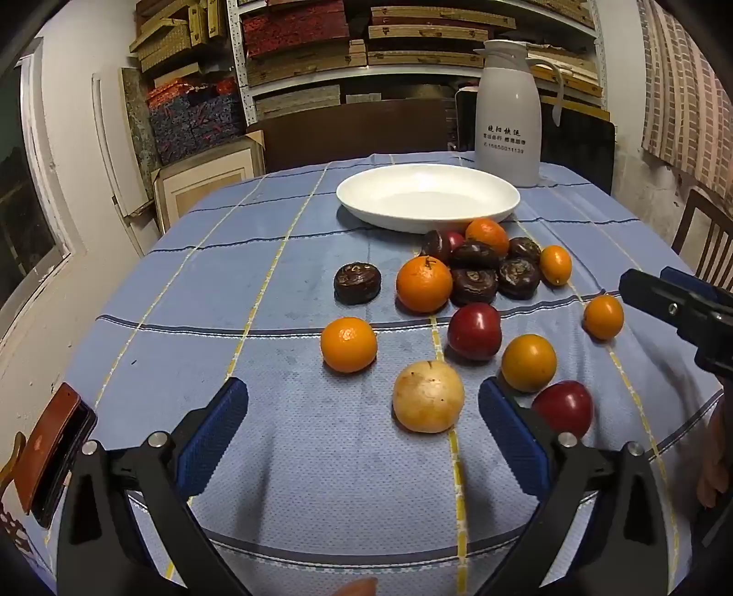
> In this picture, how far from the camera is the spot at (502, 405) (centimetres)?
8.8 centimetres
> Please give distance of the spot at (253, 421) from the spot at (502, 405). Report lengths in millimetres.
150 millimetres
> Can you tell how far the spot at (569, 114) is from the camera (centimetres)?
89.2 centimetres
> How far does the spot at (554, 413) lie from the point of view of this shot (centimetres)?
11.4 centimetres
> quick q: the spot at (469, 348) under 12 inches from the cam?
yes
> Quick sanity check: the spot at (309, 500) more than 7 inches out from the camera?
no
